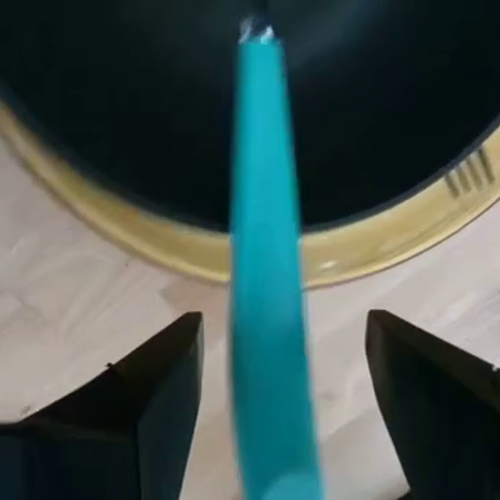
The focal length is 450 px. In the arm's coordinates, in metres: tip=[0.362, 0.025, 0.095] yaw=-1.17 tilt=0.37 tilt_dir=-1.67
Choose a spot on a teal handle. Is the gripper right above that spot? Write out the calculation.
Teal handle: pixel (272, 363)
Spot straight below the gripper: (283, 328)
Gap right in the picture ≈ -0.007 m
Gap up in the picture ≈ 0.001 m
Picture right, in the arm's axes = (cos(yaw), sin(yaw)) = (cos(-1.17), sin(-1.17)) = (0.390, -0.921)
Picture up, in the arm's axes = (-sin(yaw), cos(yaw)) = (0.921, 0.390)
Move = gap right * picture right + gap up * picture up = -0.007 * (0.390, -0.921) + 0.001 * (0.921, 0.390) = (-0.002, 0.007) m
Target = tip + move = (0.362, 0.025) + (-0.002, 0.007) = (0.360, 0.032) m
Length of the move = sqrt((-0.002)^2 + 0.007^2) = 0.007 m
Lined up (within 0.02 m)? 0.007 < 0.02, so yes
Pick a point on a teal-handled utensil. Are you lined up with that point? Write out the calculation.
Teal-handled utensil: pixel (267, 209)
Spot straight below the gripper: (283, 328)
Gap right in the picture ≈ -0.001 m
Gap up in the picture ≈ 0.026 m
Picture right, in the arm's axes = (cos(yaw), sin(yaw)) = (cos(-1.17), sin(-1.17)) = (0.390, -0.921)
Picture up, in the arm's axes = (-sin(yaw), cos(yaw)) = (0.921, 0.390)
Move = gap right * picture right + gap up * picture up = -0.001 * (0.390, -0.921) + 0.026 * (0.921, 0.390) = (0.024, 0.011) m
Target = tip + move = (0.362, 0.025) + (0.024, 0.011) = (0.386, 0.036) m
Length of the move = sqrt(0.024^2 + 0.011^2) = 0.026 m
Lined up (within 0.02 m)? 0.026 >= 0.02, so no
